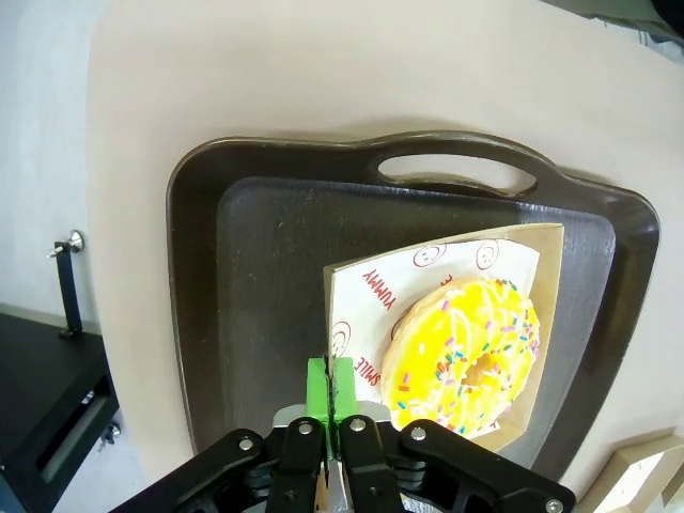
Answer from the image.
- camera-nearest of the surface at [211, 314] and the surface at [72, 88]: the surface at [211, 314]
- depth order the surface at [103, 420] vs the surface at [587, 92] - farther: the surface at [103, 420]
- Distance (the surface at [587, 92], the surface at [566, 184]): 68 mm
- the surface at [211, 314] → the surface at [103, 420] length: 1162 mm
- the surface at [72, 88] → the surface at [486, 60] length: 1214 mm
